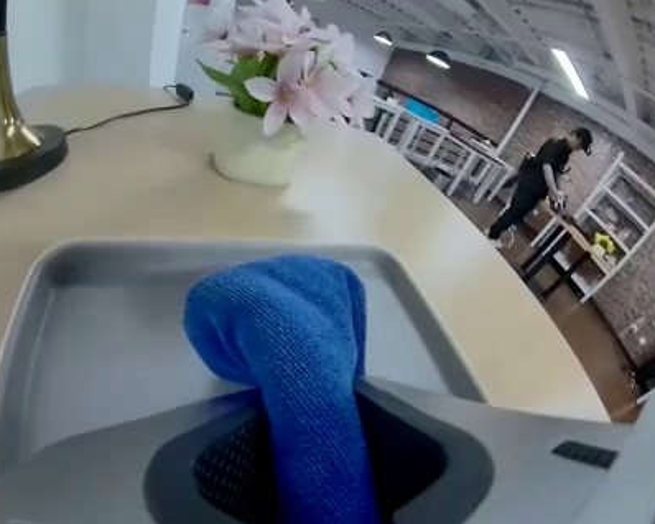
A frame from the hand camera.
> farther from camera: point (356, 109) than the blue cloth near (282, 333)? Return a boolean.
true
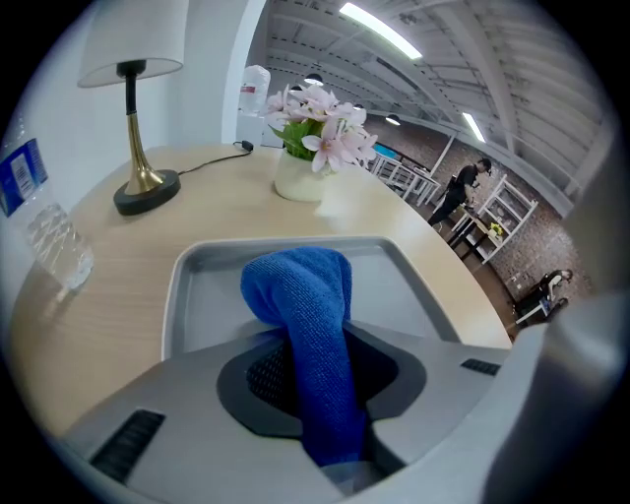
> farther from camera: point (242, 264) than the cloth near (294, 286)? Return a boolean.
true
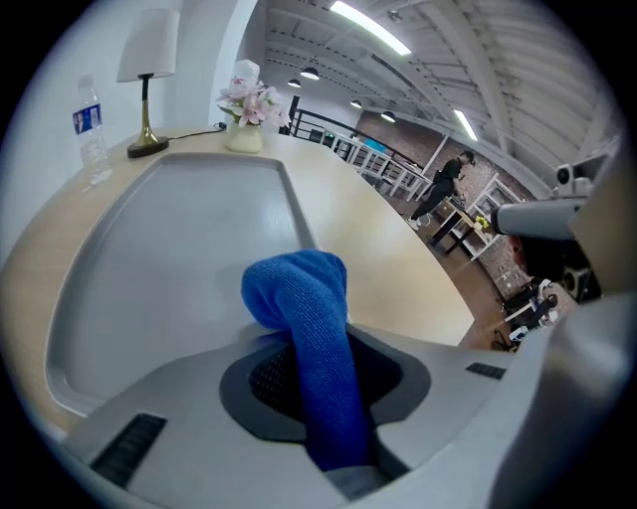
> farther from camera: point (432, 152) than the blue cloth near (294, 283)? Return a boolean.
true
